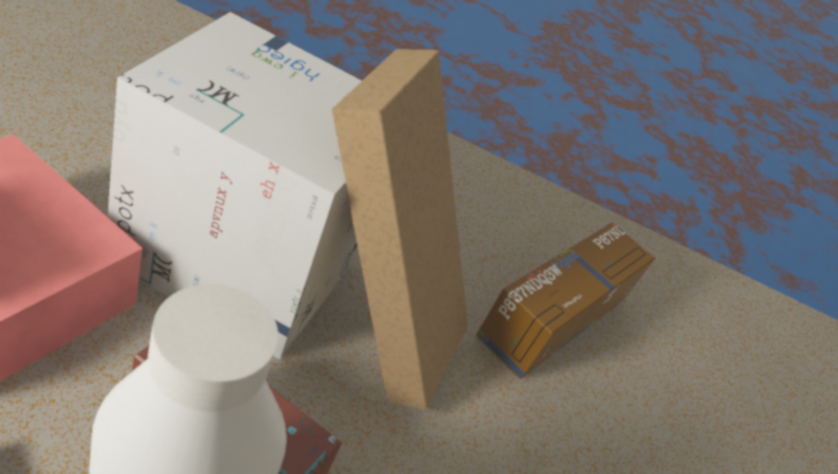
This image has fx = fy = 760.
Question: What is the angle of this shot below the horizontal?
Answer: 40°

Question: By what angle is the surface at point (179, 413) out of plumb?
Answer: 23°

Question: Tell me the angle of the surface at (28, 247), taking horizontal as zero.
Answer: 0°

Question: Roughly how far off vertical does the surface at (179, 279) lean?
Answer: 0°

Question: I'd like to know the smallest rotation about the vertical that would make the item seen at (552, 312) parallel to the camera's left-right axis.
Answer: 45°

